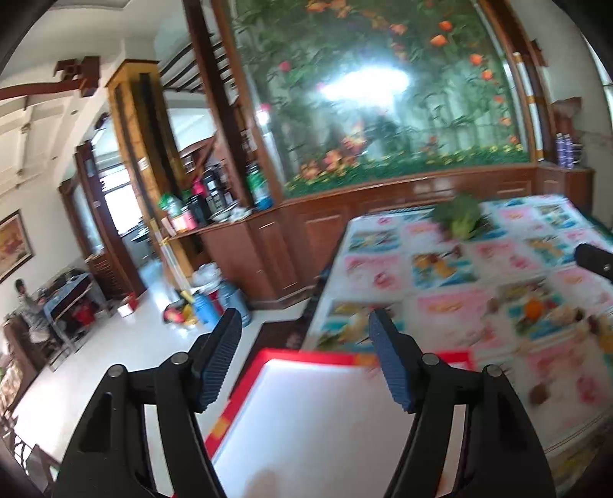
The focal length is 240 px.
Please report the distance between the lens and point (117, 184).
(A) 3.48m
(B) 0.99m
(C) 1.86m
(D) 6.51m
A
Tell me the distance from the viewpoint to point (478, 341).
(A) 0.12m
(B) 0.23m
B
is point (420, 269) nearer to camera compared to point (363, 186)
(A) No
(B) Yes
B
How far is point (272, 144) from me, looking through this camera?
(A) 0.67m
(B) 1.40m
B
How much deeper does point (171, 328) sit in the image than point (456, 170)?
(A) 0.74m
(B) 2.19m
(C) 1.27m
A
